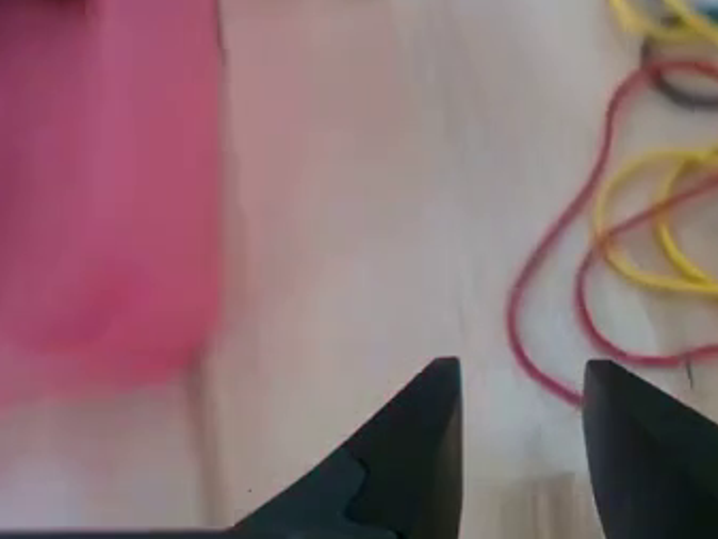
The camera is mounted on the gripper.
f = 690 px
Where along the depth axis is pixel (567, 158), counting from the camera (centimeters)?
That's 16.0 centimeters.
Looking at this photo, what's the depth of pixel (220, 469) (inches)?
About 5.9 inches from the camera.
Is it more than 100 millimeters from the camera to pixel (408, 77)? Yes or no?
yes
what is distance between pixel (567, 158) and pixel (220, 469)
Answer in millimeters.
Close to 104 millimeters.
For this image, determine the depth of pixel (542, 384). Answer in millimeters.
It's about 144 millimeters away.
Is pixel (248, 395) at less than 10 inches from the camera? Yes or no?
yes
